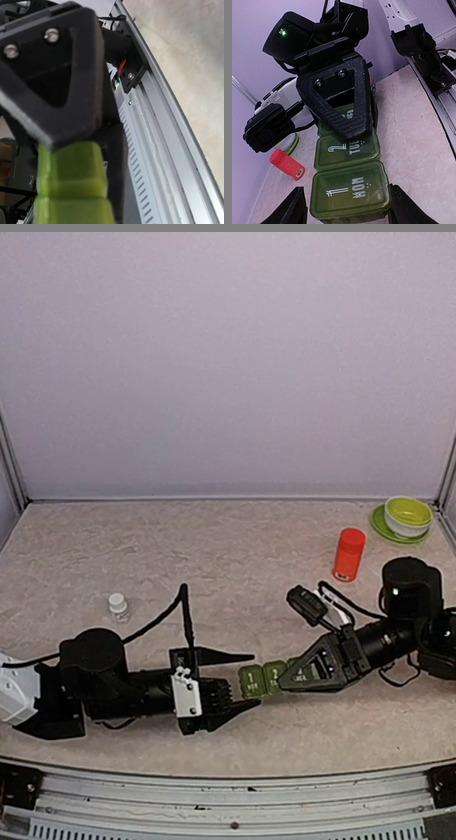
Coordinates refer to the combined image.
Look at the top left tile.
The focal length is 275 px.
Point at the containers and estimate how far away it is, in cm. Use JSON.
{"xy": [73, 216], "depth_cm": 8.0}
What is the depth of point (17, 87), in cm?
10.7
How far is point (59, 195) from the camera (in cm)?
8.6
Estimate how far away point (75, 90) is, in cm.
9.9
